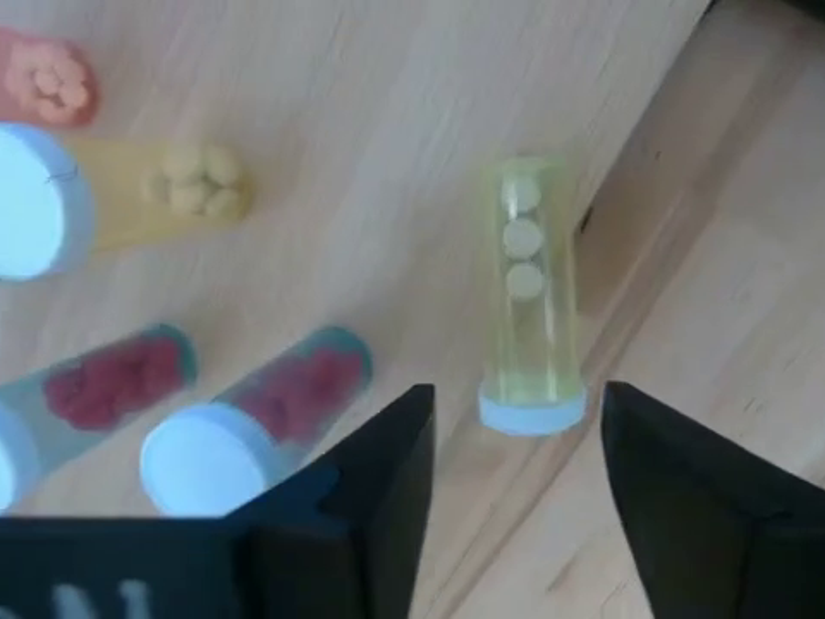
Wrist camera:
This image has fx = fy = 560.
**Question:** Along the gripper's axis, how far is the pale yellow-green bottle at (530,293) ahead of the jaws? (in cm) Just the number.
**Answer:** 4.0

